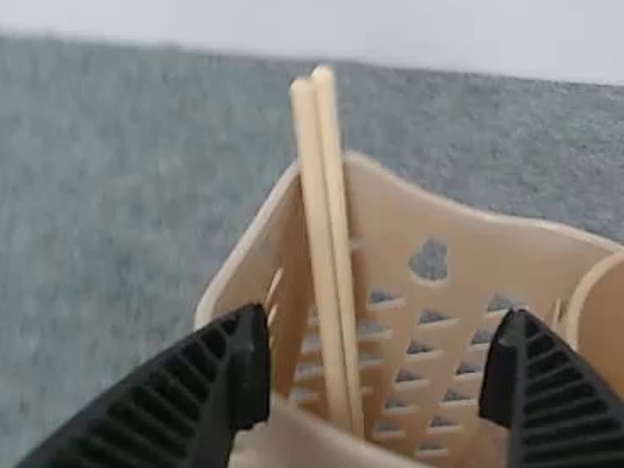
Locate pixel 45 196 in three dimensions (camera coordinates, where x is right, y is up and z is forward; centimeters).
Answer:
(-13.0, 1.9, 37.8)

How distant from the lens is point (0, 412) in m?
0.303

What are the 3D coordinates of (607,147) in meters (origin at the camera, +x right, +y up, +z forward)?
(0.180, 0.053, 0.462)

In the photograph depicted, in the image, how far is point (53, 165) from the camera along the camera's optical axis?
1.287 feet

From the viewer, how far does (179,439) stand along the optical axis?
0.100 m

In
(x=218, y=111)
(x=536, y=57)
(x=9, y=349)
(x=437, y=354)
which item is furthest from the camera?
(x=536, y=57)

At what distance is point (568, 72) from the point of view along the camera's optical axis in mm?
519

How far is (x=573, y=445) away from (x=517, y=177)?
13.99 inches

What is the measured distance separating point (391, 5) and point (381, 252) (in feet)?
1.017

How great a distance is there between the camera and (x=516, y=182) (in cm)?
42.9

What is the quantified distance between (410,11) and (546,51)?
0.331 feet

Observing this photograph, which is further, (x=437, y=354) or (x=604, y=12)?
(x=604, y=12)

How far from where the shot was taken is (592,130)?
0.472 m

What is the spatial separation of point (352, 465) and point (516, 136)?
341mm

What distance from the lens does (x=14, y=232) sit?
0.361 m

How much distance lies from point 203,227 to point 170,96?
0.104m

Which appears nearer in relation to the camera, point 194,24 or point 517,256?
point 517,256

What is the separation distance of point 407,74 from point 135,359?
0.855 feet

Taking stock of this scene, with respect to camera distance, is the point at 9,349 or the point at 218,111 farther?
the point at 218,111

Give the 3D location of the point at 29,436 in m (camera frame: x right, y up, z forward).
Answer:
(-0.106, -0.076, 0.299)

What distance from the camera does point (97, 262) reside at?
355 millimetres

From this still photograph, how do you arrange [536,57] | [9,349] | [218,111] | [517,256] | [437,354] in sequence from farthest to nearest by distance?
[536,57]
[218,111]
[9,349]
[437,354]
[517,256]

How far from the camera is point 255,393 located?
5.00 inches
